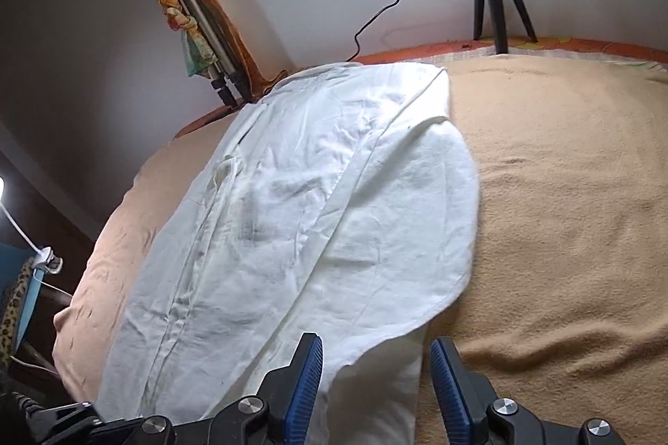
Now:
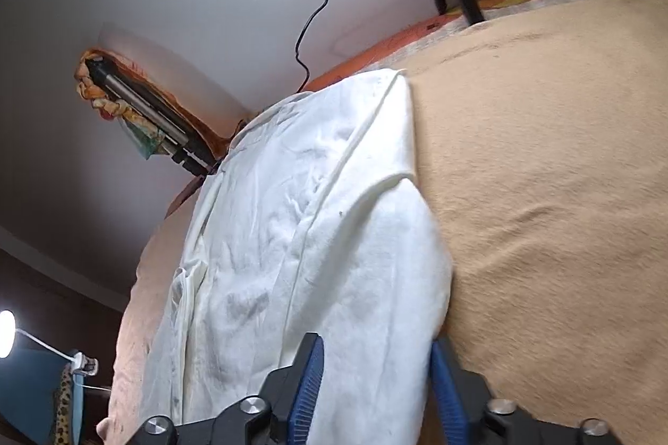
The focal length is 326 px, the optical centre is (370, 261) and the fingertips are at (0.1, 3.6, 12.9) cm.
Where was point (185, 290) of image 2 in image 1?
[232, 171]
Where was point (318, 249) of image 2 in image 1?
[374, 163]
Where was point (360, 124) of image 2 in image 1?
[410, 94]
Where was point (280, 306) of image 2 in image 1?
[332, 190]
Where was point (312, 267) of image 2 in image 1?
[368, 172]
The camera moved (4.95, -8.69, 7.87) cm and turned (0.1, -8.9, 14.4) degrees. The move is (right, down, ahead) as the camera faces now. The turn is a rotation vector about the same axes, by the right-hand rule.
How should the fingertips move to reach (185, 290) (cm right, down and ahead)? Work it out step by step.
Match in image 1: (232, 171)
Lens distortion: large, but it has little effect on this depth
With the camera's turn undone = (232, 171) rotated by (-0.1, 8.9, -14.4) degrees = (271, 206)
Shift in x = 271 - 185 = 86 px
Pixels from centre = 271 - 370 = -99 px
Depth = (focal length · move right - pixels from centre · move ahead) / shift = (326 · 4.95 - (-99) · 7.87) / 86 = (1613.7 - (-779.13)) / 86 = 2392.83 / 86 = 27.8 cm
Right of the camera ≈ -17.8 cm
Down from the camera ≈ 2.9 cm
From the fingertips = (right, down, depth) - fingertips = (-17.8, 2.9, 27.8) - (0.1, 3.6, 12.9) = (-17.9, -0.7, 14.9) cm
Is that point where the fingertips would close? no
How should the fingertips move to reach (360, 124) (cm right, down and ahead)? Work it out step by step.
Match in image 1: (410, 94)
Lens distortion: large, but it has little effect on this depth
With the camera's turn undone = (410, 94) rotated by (-0.1, 8.9, -14.4) degrees = (418, 80)
Shift in x = 418 - 360 = 58 px
Pixels from centre = 418 - 370 = 48 px
Depth = (focal length · move right - pixels from centre · move ahead) / shift = (326 · 4.95 - 48 · 7.87) / 58 = (1613.7 - 377.76) / 58 = 1235.94 / 58 = 21.3 cm
Right of the camera ≈ -0.7 cm
Down from the camera ≈ -9.5 cm
From the fingertips = (right, down, depth) - fingertips = (-0.7, -9.5, 21.3) - (0.1, 3.6, 12.9) = (-0.8, -13.1, 8.4) cm
Is that point where the fingertips would close? no
